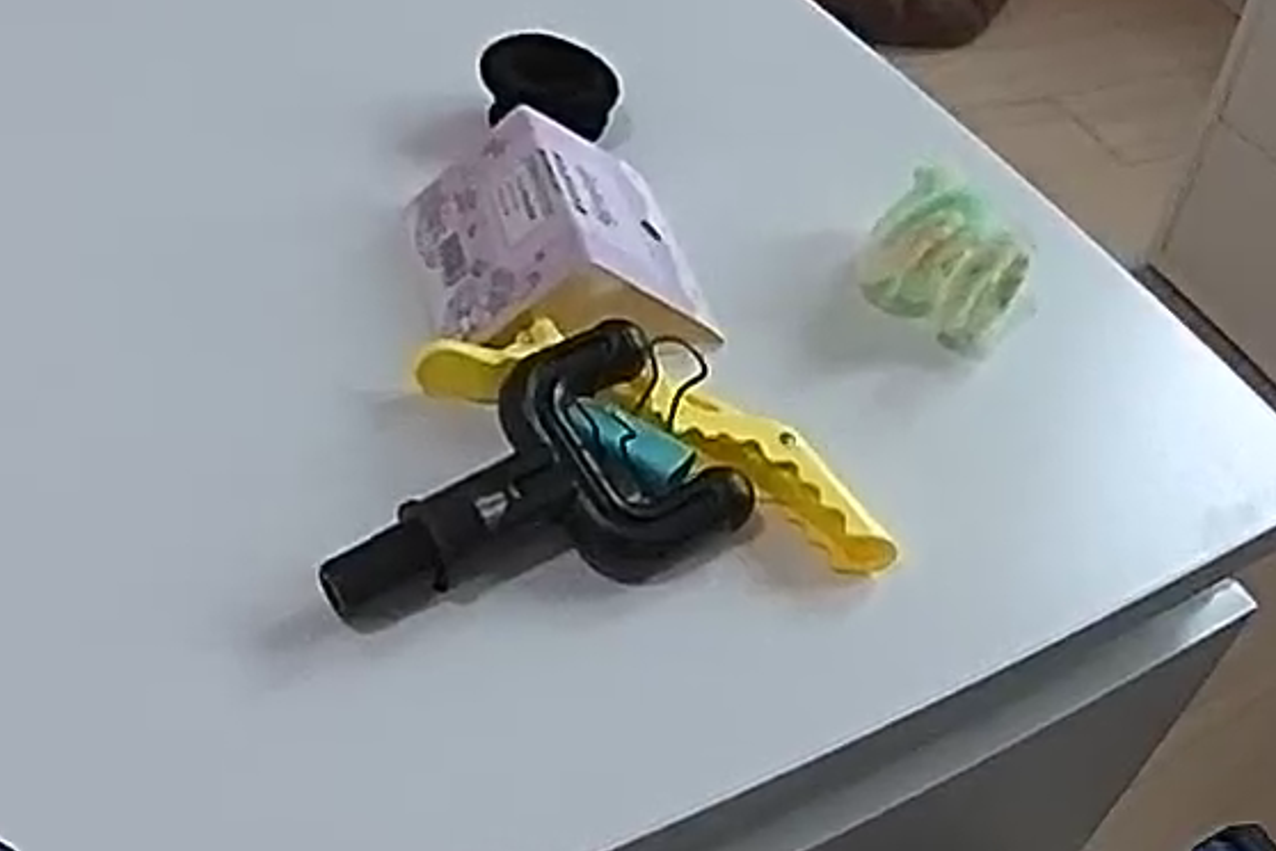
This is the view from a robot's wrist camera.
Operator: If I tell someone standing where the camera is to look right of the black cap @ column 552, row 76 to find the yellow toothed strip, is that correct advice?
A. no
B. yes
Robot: B
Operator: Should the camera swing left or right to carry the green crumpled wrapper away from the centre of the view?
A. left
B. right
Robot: A
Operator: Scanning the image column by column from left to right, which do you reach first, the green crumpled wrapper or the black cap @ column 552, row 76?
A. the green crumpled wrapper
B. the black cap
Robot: B
